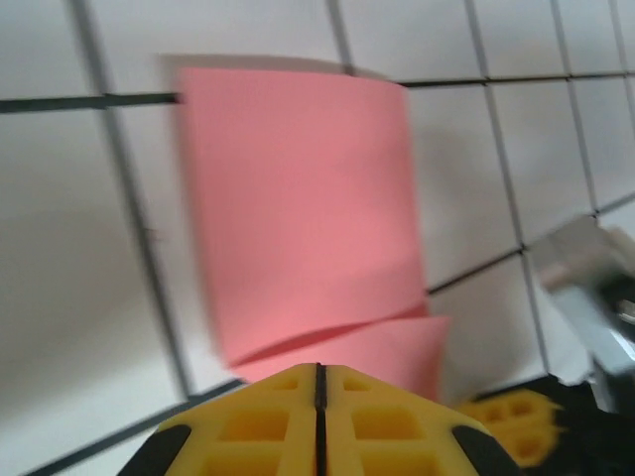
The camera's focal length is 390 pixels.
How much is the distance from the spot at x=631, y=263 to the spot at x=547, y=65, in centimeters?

21.2

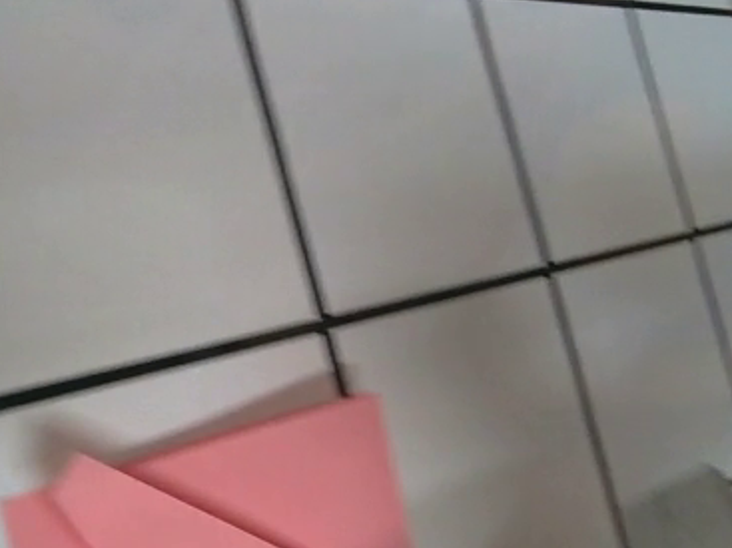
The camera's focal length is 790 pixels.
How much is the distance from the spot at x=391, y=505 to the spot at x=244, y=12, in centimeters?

13.9

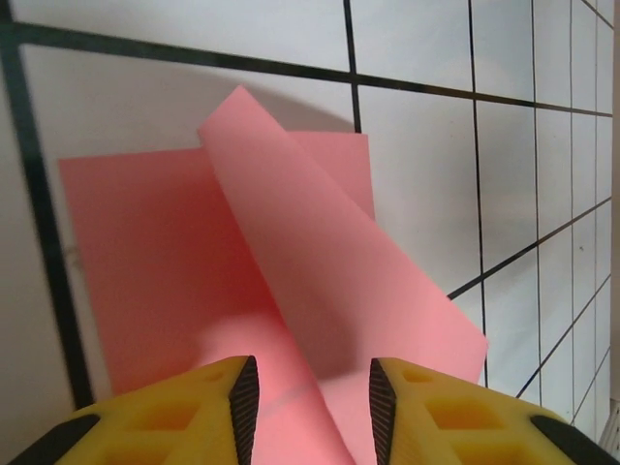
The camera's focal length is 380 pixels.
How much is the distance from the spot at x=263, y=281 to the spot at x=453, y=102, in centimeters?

13.8

